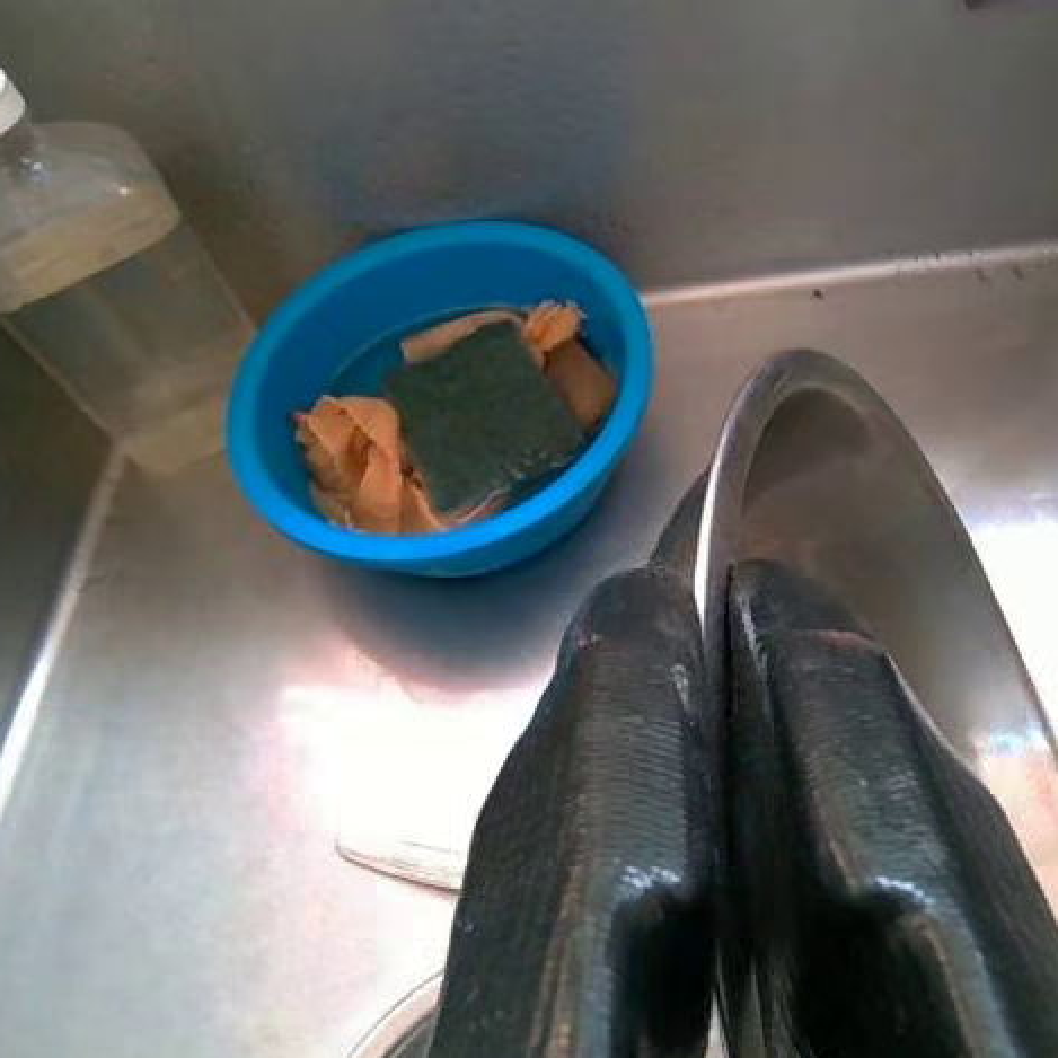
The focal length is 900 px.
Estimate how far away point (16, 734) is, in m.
0.319
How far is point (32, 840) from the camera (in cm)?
30.9
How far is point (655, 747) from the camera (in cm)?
6.2
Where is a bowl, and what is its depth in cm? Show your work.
Position in the image: (330, 344)
Opposite edges: (231, 399), (648, 399)
Size in the image = 648 - 231 = 417 px
True size ≈ 16.3 cm
Distance = focal length · true size / size in the image = 900 · 16.3 / 417 = 35.2 cm
